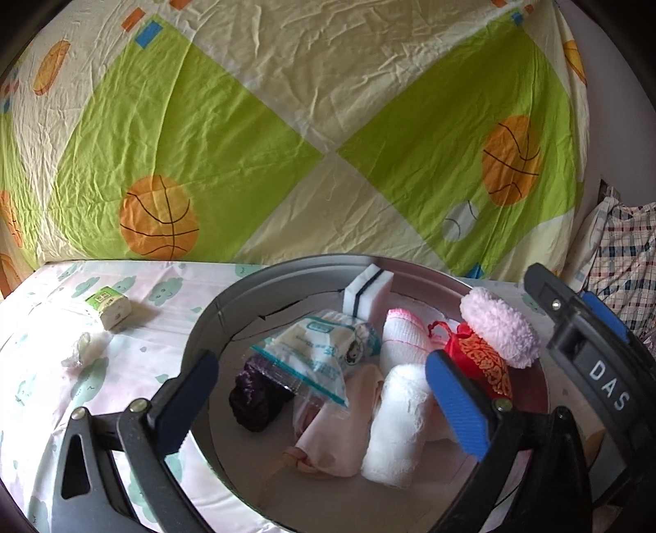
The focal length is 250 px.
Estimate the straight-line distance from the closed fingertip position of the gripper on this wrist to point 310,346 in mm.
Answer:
28

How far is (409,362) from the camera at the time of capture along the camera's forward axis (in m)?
0.171

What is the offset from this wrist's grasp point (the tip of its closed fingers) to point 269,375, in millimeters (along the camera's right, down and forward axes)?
(-30, 21, 7)

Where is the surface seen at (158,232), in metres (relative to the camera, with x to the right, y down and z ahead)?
(-0.244, -0.071, 0.316)

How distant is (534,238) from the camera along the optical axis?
1.108 feet

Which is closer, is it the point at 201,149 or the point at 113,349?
the point at 113,349

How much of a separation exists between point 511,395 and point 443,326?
97 millimetres

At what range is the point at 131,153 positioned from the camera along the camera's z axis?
24.0 cm

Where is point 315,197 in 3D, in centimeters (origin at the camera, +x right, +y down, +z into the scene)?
(-0.7, -11.1, 32.1)

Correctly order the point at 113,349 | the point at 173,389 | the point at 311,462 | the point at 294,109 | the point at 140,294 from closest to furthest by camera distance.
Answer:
the point at 173,389 < the point at 311,462 < the point at 113,349 < the point at 294,109 < the point at 140,294

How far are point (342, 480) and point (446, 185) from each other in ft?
1.206

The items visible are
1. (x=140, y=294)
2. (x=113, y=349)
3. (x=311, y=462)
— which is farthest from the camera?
(x=140, y=294)

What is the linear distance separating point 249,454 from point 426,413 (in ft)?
0.368

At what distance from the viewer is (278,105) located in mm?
237

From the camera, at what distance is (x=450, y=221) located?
33.8 cm

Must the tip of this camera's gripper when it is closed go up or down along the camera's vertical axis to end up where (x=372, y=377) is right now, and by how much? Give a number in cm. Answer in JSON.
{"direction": "down", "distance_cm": 3.7}

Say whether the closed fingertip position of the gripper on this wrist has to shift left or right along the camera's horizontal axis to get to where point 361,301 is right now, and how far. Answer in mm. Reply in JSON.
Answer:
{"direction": "right", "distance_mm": 36}

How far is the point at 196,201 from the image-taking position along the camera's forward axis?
0.972 feet

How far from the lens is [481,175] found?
29.6 centimetres

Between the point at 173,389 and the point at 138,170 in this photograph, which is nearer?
the point at 173,389

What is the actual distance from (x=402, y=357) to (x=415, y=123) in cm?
28.4

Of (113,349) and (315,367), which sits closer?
(315,367)

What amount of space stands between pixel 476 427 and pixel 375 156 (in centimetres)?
31.3

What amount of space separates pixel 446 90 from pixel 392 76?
8.3cm

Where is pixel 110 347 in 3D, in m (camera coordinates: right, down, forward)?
(-0.233, 0.075, 0.198)

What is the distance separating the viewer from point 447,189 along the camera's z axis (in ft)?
1.037

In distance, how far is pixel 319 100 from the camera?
0.237 metres
